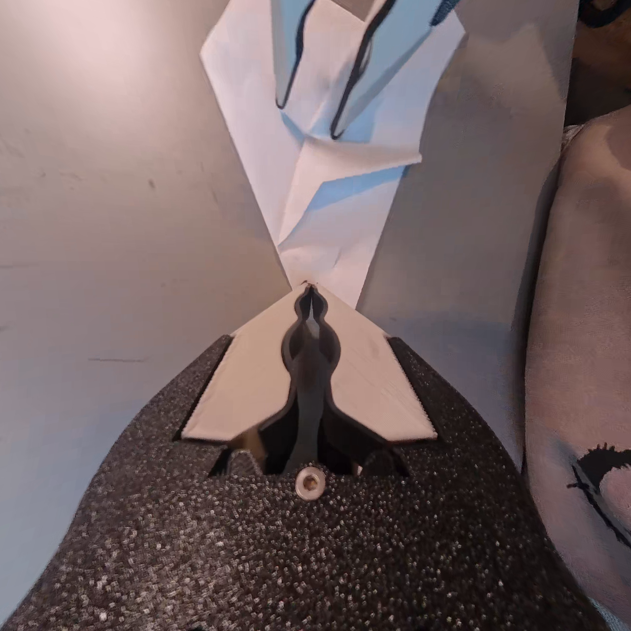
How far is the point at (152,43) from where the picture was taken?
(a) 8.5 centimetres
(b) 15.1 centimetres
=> (b) 15.1 centimetres
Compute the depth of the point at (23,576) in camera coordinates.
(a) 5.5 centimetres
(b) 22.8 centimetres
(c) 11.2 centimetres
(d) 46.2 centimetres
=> (c) 11.2 centimetres
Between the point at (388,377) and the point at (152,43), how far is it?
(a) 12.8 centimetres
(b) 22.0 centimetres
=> (b) 22.0 centimetres
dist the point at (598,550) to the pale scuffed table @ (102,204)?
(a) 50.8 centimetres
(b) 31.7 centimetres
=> (b) 31.7 centimetres
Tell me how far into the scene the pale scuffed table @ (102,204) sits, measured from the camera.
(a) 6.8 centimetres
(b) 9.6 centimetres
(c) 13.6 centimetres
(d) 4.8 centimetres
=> (c) 13.6 centimetres
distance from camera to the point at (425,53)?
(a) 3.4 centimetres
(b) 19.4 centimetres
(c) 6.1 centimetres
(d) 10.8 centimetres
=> (b) 19.4 centimetres
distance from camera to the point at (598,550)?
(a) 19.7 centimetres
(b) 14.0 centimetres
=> (b) 14.0 centimetres
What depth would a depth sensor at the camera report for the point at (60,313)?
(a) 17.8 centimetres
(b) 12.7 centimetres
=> (b) 12.7 centimetres
